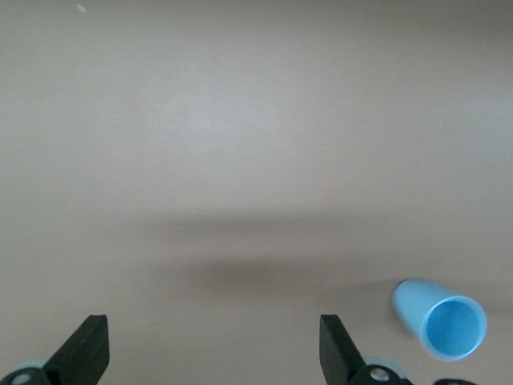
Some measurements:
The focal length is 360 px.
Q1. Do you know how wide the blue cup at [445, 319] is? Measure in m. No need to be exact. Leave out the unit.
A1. 0.08

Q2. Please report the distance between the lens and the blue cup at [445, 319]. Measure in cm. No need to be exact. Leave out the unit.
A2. 49

